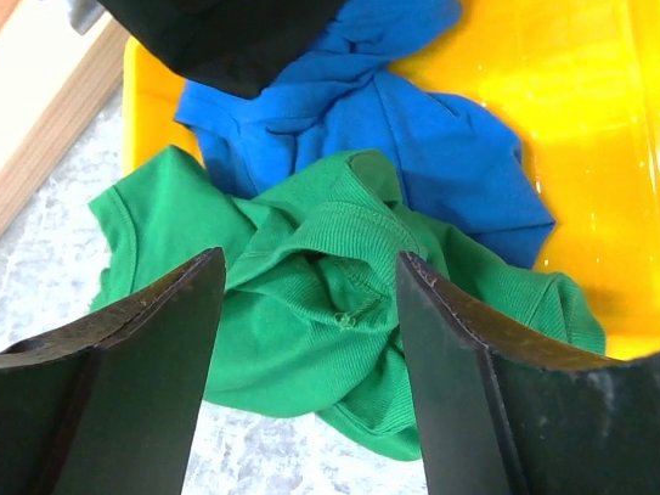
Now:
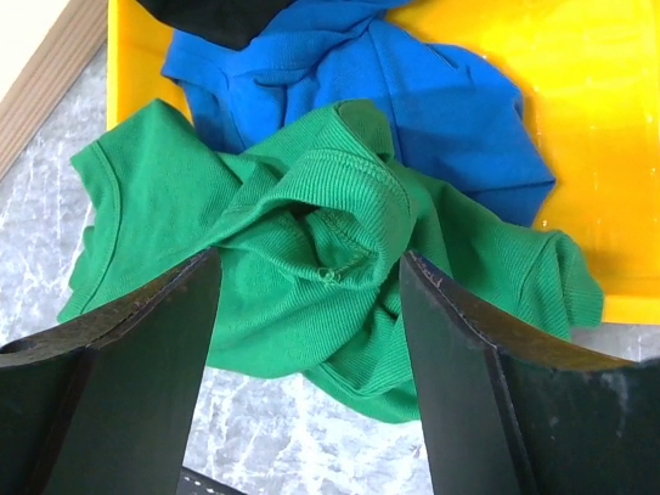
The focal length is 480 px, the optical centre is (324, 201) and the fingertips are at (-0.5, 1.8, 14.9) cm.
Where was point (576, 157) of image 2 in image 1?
[574, 199]
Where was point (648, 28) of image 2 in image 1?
[635, 78]
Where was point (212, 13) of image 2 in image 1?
[225, 66]
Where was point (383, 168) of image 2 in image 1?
[395, 220]
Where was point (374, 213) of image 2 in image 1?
[385, 260]
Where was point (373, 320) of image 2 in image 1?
[385, 360]
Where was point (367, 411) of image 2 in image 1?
[379, 449]
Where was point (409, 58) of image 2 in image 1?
[412, 107]
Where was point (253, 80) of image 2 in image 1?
[264, 129]
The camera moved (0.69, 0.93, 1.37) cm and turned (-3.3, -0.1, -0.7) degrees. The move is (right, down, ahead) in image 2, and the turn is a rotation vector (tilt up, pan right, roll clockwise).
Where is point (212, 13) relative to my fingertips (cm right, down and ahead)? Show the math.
Match in image 1: (225, 66)
Lens distortion: small
Corrected for the turn = (225, 66) rotated by (3.3, 0.1, 0.7) degrees = (226, 34)
Parallax in y = 34 − 13 = 21 px
Pixels from centre = 34 − 201 = -167 px
Depth = (focal length × move down − pixels from centre × move ahead) / parallax = (480 × 0.93 − (-167) × 1.37) / 21 = (446.4 − (-228.79)) / 21 = 675.19 / 21 = 32.2 cm
Right of the camera ≈ -7.6 cm
Down from the camera ≈ -12.7 cm
Offset = (right, down, depth) − fingertips = (-7.6, -12.7, 32.2) − (-0.5, 1.8, 14.9) = (-7.1, -14.5, 17.3) cm
Between the fingers? no
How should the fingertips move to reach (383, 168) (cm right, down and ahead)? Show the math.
Match in image 1: (395, 220)
Lens distortion: small
Corrected for the turn = (395, 220) rotated by (3.3, 0.1, 0.7) degrees = (396, 193)
Parallax in y = 193 − 168 = 25 px
Pixels from centre = 193 − 201 = -8 px
Depth = (focal length × move down − pixels from centre × move ahead) / parallax = (480 × 0.93 − (-8) × 1.37) / 25 = (446.4 − (-10.96)) / 25 = 457.36 / 25 = 18.3 cm
Right of the camera = (x − centre x) × depth / focal length = (383 − 324) × 18.3 / 480 = 2.2 cm
Down from the camera = (y − centre y) × depth / focal length = (168 − 201) × 18.3 / 480 = -1.3 cm
Offset = (right, down, depth) − fingertips = (2.2, -1.3, 18.3) − (-0.5, 1.8, 14.9) = (2.7, -3.1, 3.4) cm
Between the fingers? no
